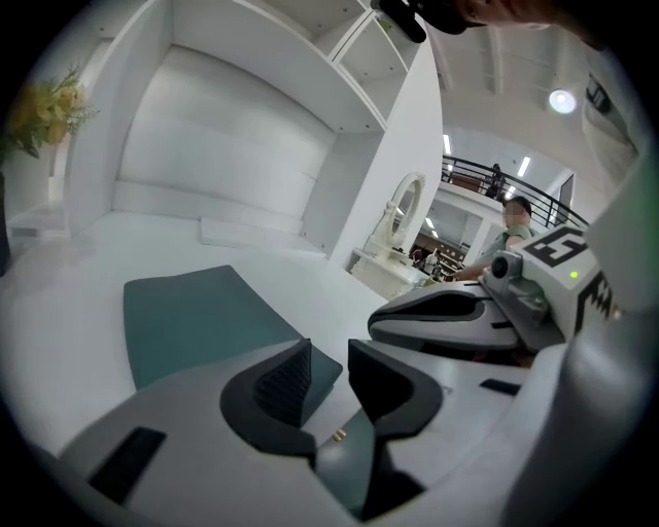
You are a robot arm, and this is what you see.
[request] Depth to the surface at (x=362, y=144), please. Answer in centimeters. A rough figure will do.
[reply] Estimated at 49 cm.
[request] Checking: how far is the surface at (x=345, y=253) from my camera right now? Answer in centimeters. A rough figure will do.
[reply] 107 cm.
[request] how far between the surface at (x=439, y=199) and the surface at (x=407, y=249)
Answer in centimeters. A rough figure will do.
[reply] Estimated: 268 cm.
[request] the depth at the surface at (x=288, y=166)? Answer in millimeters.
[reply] I'd estimate 538 mm.
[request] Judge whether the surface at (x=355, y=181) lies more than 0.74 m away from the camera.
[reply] nope
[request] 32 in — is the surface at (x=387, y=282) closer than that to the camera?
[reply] nope
